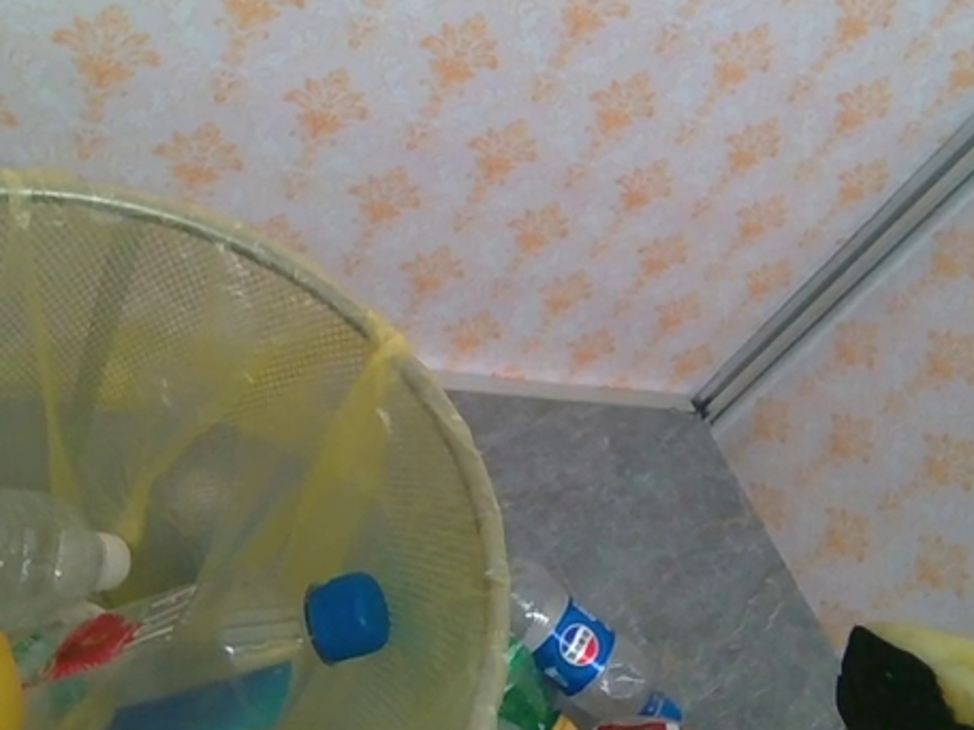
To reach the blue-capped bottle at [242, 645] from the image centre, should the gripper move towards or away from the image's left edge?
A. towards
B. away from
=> A
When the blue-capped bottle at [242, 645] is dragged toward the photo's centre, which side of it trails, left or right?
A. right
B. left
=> B
